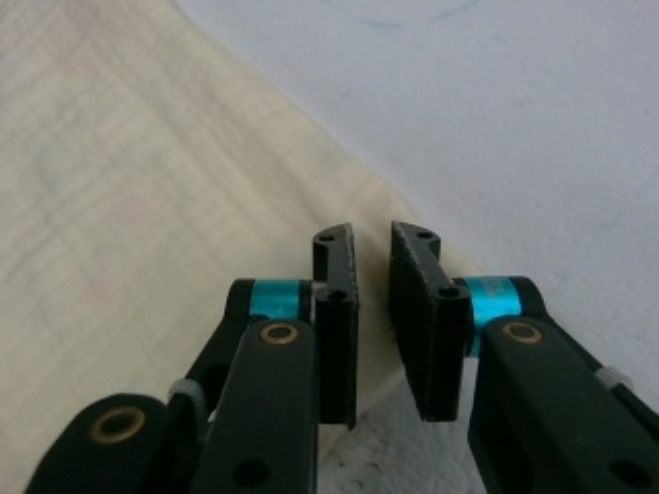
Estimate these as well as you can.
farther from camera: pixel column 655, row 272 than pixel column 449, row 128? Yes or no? no
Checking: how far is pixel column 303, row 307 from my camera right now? 0.081 m
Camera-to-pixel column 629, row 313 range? 0.103 m
